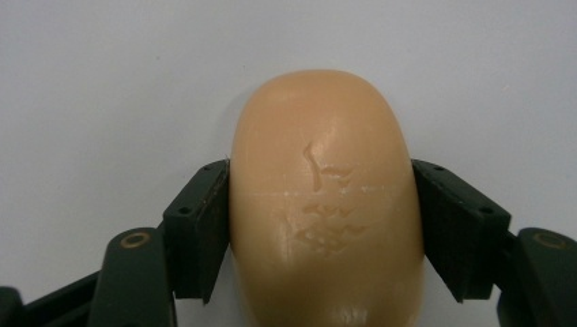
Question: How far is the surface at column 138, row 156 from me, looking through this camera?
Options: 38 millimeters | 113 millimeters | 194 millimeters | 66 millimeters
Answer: 113 millimeters

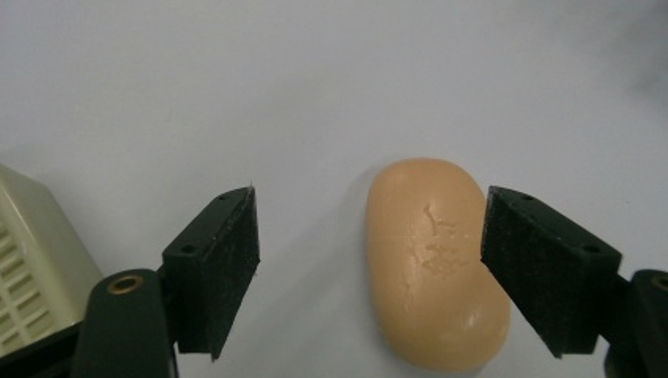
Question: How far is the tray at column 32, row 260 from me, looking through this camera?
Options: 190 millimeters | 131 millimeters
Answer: 131 millimeters

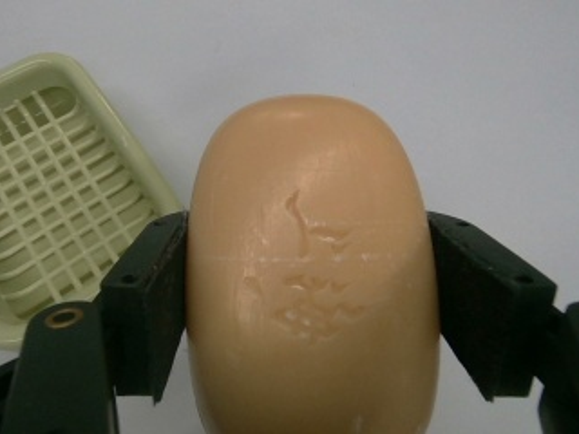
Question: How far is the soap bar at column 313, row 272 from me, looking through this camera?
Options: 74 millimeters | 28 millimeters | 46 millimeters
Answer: 74 millimeters

